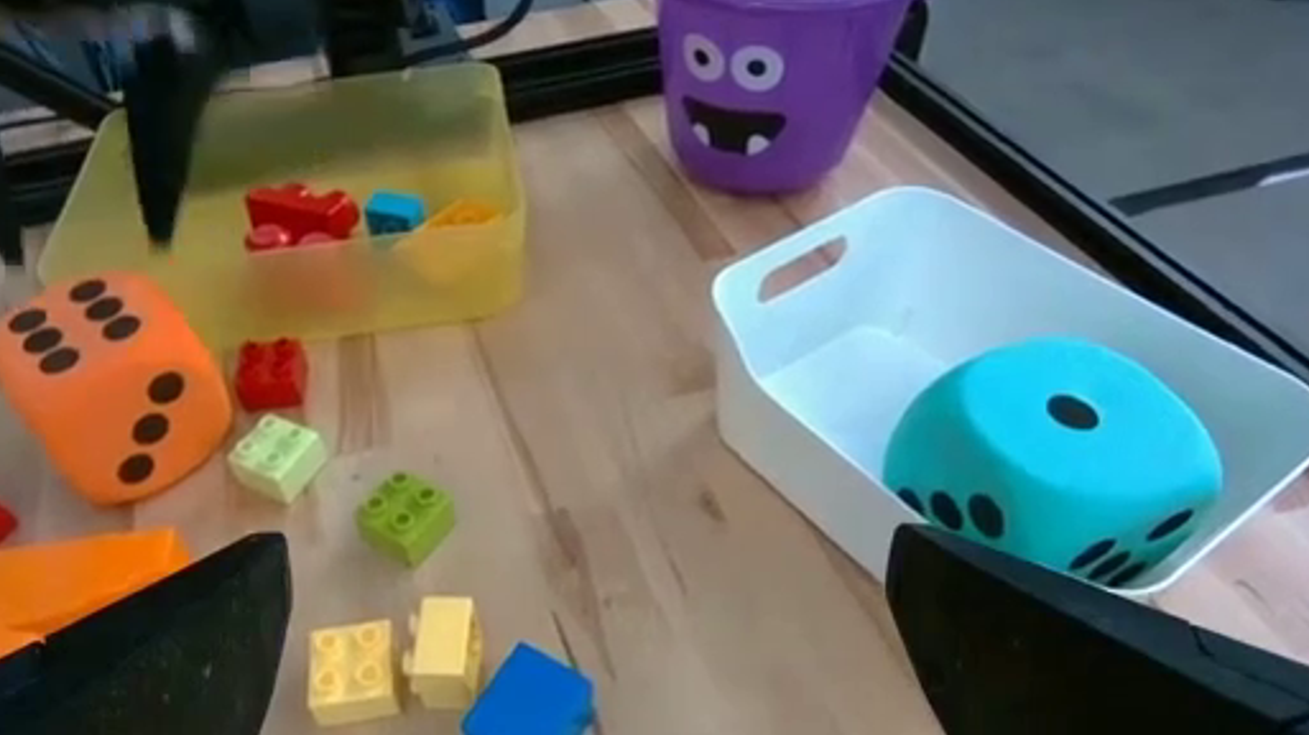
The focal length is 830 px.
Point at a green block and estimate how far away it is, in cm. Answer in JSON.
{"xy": [409, 514], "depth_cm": 35.9}
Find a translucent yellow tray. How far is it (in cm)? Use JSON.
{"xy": [401, 131], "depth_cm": 57.3}
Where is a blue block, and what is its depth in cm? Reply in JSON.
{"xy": [526, 720], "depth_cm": 28.4}
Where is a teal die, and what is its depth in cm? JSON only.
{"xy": [1055, 460], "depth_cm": 27.5}
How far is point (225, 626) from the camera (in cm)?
8.7
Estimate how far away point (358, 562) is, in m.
0.37
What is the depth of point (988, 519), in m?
0.29
